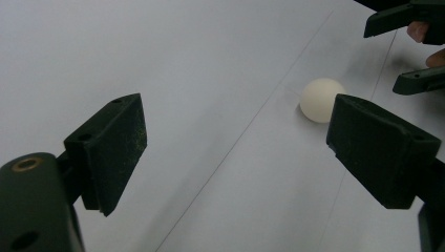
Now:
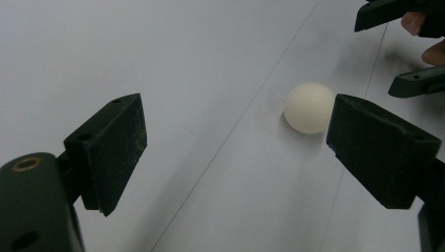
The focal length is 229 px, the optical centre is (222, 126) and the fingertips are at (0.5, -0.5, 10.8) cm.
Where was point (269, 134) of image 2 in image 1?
[286, 123]
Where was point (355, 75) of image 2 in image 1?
[363, 77]
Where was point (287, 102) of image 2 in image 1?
[302, 95]
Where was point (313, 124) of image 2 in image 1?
[326, 114]
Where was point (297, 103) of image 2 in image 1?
[312, 96]
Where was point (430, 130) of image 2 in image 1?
[431, 130]
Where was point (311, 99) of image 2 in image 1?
[324, 92]
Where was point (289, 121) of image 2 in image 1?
[304, 112]
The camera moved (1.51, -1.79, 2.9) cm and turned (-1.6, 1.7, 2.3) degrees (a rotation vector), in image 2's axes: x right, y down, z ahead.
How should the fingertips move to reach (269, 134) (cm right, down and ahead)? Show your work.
In image 1: (286, 123)
Lens distortion: small
Corrected for the turn = (286, 123) rotated by (1.6, -1.7, -2.3) degrees = (278, 114)
Disparity in y = 114 - 134 = -20 px
Pixels from centre = 114 - 126 = -12 px
Depth = (focal length * move down - pixels from centre * move ahead) / disparity = (229 * (-1.79) - (-12) * 2.9) / (-20) = (-409.91 - (-34.8)) / (-20) = -375.11 / (-20) = 18.8 cm
Right of the camera = (x - centre x) * depth / focal length = (269 - 222) * 18.8 / 229 = 3.9 cm
Down from the camera = (y - centre y) * depth / focal length = (134 - 126) * 18.8 / 229 = 0.7 cm
From the fingertips = (right, down, depth) - fingertips = (3.9, 0.7, 18.8) - (0.5, -0.5, 10.8) = (3.4, 1.2, 8.0) cm
Between the fingers? no
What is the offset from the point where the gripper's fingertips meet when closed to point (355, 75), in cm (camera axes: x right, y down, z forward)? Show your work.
In image 1: (363, 77)
Lens distortion: small
Corrected for the turn = (363, 77) rotated by (1.6, -1.7, -2.3) degrees = (353, 66)
Disparity in y = 66 - 75 = -9 px, too small to triangulate
Depth: about 24.5 cm
Right of the camera: about 14.4 cm
Down from the camera: about -5.5 cm
From the fingertips = (right, down, depth) - fingertips = (14.4, -5.5, 24.5) - (0.5, -0.5, 10.8) = (13.9, -5.0, 13.7) cm
Between the fingers? no
